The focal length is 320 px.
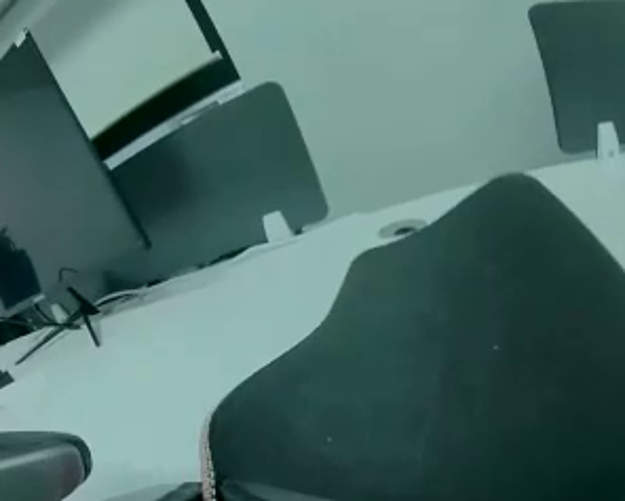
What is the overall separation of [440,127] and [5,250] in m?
0.949

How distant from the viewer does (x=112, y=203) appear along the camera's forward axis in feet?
1.274

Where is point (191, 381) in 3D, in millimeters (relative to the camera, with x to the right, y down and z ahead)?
(-111, 123, 268)

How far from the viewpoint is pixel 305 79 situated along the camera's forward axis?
28.92 inches

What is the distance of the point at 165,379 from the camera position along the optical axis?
0.284 meters

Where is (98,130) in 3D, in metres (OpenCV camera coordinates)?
(-0.576, -0.375, 0.773)

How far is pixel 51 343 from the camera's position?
49.9 cm

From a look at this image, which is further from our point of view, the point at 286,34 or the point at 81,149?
the point at 286,34

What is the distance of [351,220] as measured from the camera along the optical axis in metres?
0.560

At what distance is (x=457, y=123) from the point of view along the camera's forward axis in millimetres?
747

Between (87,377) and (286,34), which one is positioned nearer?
(87,377)

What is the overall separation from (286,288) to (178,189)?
0.970 feet

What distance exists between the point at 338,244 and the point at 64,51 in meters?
0.936

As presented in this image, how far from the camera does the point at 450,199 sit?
51.6 centimetres

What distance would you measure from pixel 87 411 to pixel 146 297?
1.017ft

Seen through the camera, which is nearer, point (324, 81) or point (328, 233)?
point (328, 233)

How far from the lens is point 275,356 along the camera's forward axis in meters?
0.272

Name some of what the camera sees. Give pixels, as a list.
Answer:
- black mat [516,383]
